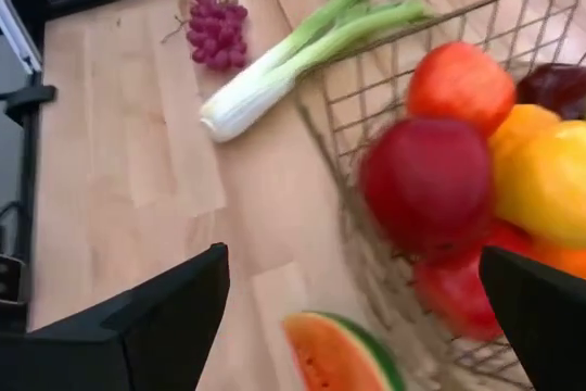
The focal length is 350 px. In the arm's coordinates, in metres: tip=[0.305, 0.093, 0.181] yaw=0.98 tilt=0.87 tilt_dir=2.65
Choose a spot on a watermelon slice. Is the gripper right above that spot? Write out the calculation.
Watermelon slice: at (345, 363)
Going straight down, the gripper lands at: (368, 336)
Error right in the picture ≈ -0.017 m
Error up in the picture ≈ -0.018 m
Picture right, in the arm's axes = (cos(yaw), sin(yaw)) = (cos(0.98), sin(0.98)) = (0.557, 0.830)
Picture up, in the arm's axes = (-sin(yaw), cos(yaw)) = (-0.830, 0.557)
Move = error right × picture right + error up × picture up = -0.017 × (0.557, 0.830) + (-0.018) × (-0.830, 0.557) = (0.005, -0.024) m
New position = tip + move = (0.305, 0.093) + (0.005, -0.024) = (0.310, 0.069) m
Length of the move = √(0.005² + (-0.024)²) = 0.025 m
Lined up (within 0.02 m)? 0.025 ≥ 0.02, so no
